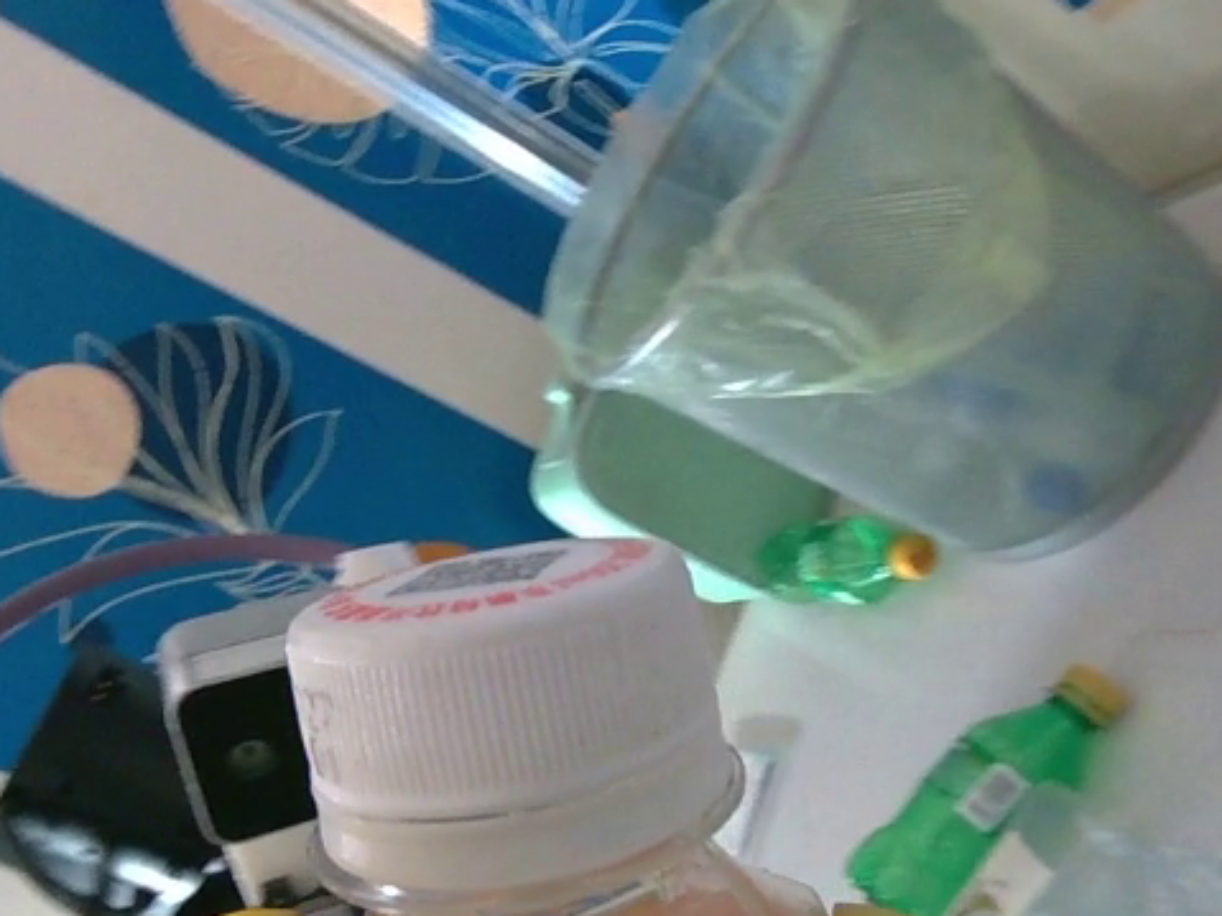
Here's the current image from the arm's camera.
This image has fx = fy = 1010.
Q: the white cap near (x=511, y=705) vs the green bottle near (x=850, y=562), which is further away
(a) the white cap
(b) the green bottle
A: b
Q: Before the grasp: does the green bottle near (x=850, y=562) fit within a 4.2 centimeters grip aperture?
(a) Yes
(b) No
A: b
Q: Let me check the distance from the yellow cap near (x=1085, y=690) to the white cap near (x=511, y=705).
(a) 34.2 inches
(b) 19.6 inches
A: b
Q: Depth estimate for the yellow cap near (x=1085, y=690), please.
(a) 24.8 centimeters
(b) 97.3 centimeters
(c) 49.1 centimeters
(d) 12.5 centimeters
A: c
